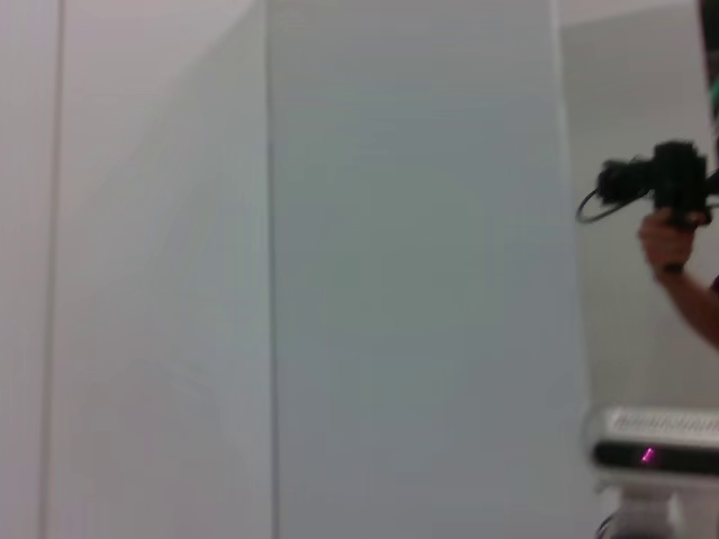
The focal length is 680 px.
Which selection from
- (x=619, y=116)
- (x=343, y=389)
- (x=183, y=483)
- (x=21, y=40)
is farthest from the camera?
(x=619, y=116)

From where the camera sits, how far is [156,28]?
2.611 ft

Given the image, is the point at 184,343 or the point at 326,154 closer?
the point at 184,343

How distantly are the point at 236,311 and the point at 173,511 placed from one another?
260 millimetres

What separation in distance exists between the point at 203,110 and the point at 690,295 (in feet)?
2.37

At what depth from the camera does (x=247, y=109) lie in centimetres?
96.8

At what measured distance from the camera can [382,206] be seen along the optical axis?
91.2 cm

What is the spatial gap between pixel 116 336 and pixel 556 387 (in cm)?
49.2

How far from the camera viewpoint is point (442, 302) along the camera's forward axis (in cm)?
86.3

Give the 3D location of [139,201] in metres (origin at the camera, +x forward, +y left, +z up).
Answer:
(0.721, 0.222, 0.074)

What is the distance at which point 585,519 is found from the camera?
2.525ft

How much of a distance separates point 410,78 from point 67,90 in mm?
467

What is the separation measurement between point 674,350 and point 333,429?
1073 millimetres

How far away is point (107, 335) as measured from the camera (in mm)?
646

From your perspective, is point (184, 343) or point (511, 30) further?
point (511, 30)

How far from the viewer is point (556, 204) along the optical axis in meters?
0.85

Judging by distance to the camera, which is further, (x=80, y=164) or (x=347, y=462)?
(x=347, y=462)

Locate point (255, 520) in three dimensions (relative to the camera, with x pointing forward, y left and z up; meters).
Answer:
(0.853, 0.119, -0.308)

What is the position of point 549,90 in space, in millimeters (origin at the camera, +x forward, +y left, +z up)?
(888, -255, 235)

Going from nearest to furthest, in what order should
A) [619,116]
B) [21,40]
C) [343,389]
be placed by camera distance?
[21,40] → [343,389] → [619,116]

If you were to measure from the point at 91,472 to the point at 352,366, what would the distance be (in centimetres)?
36.1

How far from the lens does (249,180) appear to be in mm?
950

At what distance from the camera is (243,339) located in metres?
0.88
